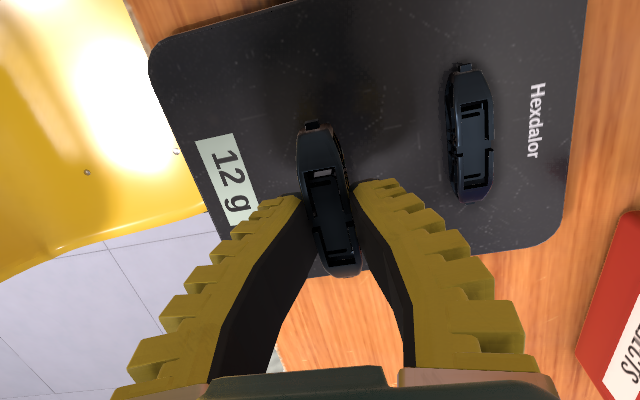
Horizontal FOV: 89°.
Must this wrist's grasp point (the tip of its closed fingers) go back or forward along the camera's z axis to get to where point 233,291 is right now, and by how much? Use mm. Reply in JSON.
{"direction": "back", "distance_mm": 49}

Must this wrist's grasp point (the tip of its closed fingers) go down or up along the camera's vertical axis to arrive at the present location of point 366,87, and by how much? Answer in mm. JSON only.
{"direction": "up", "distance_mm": 68}

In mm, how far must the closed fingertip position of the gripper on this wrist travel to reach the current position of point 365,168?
65

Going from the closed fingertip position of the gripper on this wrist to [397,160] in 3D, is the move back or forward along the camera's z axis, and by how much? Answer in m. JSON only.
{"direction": "forward", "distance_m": 0.051}

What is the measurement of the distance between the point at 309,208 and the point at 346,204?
1.5cm

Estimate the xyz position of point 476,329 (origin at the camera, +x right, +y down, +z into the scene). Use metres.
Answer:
(0.030, 0.024, 0.062)

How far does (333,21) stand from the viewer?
0.160 m

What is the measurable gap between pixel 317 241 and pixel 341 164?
0.115ft

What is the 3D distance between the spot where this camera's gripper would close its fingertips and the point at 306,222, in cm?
1.3

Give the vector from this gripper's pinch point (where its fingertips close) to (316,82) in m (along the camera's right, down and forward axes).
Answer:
(-0.008, -0.071, 0.034)

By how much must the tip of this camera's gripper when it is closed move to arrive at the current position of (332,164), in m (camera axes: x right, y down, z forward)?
(-0.001, -0.022, -0.017)

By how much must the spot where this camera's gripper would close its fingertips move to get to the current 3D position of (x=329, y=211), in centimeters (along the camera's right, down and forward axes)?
(-0.2, -0.4, -0.6)

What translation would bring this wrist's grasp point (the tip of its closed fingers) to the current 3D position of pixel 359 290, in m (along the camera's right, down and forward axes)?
(0.026, 0.064, 0.124)

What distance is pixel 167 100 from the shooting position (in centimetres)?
18.4

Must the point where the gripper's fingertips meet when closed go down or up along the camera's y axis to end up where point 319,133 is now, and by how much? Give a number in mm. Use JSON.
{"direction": "up", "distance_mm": 34}

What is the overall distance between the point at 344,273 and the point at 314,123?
6.9cm

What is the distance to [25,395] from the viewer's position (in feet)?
5.755

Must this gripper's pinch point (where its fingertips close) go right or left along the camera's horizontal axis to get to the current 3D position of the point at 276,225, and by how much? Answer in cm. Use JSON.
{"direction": "left", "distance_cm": 2.1}

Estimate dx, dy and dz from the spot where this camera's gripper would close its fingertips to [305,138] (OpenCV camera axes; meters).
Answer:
(-0.011, -0.032, -0.016)

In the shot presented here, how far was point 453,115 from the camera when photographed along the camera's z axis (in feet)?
0.543
